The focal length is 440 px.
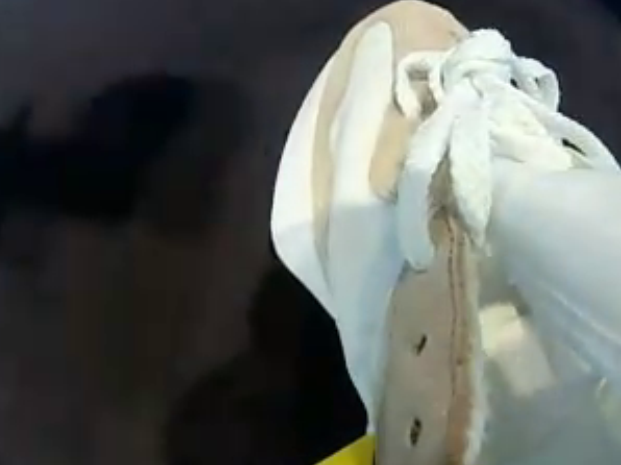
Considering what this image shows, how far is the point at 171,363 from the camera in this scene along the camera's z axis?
23.4cm

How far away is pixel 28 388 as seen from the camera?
0.243 metres

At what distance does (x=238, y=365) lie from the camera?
0.750 feet

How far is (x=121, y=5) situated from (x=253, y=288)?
0.840 feet

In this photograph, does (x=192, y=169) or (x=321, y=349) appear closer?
(x=321, y=349)

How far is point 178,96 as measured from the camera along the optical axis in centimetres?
27.0

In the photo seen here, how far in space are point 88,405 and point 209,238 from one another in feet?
0.430

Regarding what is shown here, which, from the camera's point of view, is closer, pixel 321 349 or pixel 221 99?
pixel 321 349

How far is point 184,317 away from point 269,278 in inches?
2.15

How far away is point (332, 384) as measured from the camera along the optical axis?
0.221m

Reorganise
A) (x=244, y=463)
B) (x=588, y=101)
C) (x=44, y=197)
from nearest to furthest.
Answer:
(x=244, y=463) < (x=588, y=101) < (x=44, y=197)

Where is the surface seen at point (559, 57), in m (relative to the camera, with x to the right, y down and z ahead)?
(0.161, -0.123, 0.246)

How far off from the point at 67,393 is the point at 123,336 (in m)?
0.060

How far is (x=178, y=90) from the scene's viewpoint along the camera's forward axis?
0.890 feet

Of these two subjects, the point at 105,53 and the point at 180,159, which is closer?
the point at 180,159

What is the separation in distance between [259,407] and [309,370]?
0.114ft

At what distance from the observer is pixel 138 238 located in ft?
0.827

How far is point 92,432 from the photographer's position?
0.231 metres

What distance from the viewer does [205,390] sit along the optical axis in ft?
0.748

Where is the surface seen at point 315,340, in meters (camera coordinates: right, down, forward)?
(0.002, 0.056, 0.227)

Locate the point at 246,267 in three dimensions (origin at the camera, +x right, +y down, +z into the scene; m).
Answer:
(-0.035, 0.019, 0.240)

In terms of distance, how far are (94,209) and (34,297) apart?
75 millimetres

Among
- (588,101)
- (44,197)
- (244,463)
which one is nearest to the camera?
(244,463)
